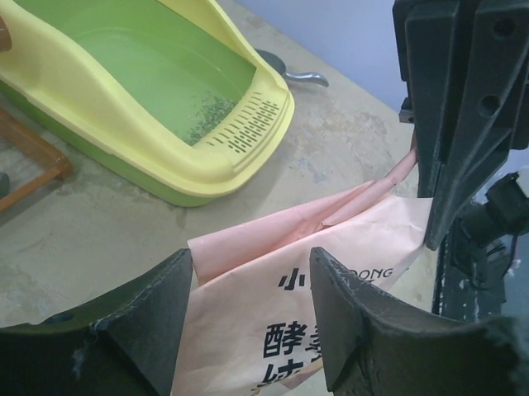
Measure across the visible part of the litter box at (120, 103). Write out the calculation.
Actual span ~ 35.6 cm
Edge pixels: (14, 103), (293, 103)
Apparent span = 293 - 14 = 279 px
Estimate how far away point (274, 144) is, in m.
0.418
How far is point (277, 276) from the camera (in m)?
0.156
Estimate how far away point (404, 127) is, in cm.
74.7
